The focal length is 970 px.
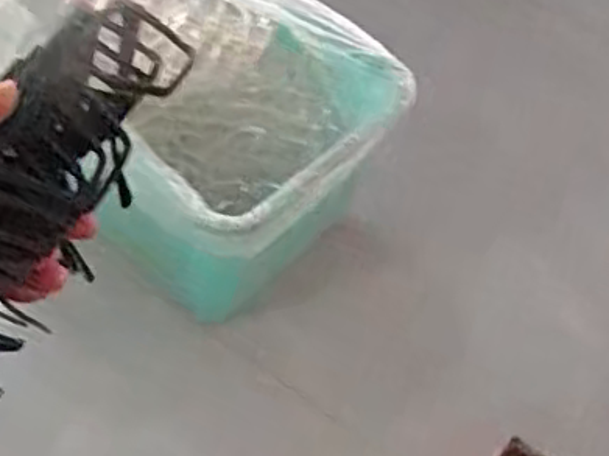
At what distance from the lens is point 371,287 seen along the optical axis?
1604 millimetres

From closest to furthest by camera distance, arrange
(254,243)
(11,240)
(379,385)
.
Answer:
1. (11,240)
2. (254,243)
3. (379,385)

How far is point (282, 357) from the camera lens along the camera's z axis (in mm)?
1542

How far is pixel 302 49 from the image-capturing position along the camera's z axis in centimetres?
148.6

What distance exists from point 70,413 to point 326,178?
49.6 centimetres

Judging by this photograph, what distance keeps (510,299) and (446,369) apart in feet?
0.54

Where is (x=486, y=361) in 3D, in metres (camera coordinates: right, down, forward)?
(0.279, 0.207, 1.529)

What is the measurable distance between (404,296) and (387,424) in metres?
0.21

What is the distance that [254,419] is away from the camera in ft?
5.04

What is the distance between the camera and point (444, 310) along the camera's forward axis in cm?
157.4

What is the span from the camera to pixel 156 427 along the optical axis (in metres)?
1.37

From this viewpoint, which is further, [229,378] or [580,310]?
[580,310]

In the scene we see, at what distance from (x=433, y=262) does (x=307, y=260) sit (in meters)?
0.20

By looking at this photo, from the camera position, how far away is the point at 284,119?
1377 millimetres

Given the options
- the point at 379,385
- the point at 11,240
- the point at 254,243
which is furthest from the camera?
the point at 379,385

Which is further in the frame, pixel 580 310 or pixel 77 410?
pixel 580 310

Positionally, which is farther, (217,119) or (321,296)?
(321,296)

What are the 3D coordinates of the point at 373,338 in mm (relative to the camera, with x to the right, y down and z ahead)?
(108, 177, 1566)

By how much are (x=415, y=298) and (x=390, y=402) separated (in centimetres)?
18.2

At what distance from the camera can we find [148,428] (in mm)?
1369

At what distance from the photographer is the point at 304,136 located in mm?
1375

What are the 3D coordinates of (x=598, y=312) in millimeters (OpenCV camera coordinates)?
(445, 128, 1526)

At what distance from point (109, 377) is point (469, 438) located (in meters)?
0.55
